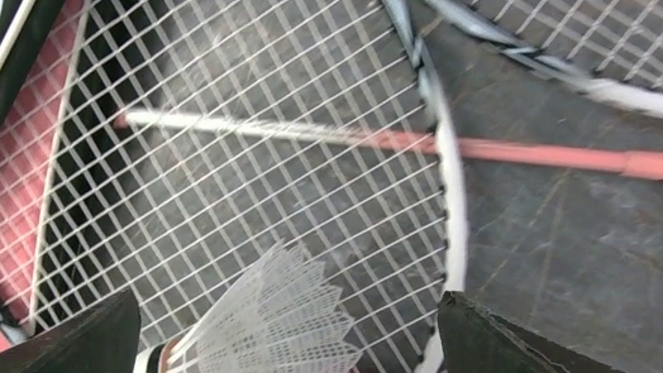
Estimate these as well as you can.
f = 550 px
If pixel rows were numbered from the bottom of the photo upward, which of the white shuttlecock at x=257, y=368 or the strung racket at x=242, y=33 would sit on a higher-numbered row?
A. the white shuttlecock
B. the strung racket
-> B
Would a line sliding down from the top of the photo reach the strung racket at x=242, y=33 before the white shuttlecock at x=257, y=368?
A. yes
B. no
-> A
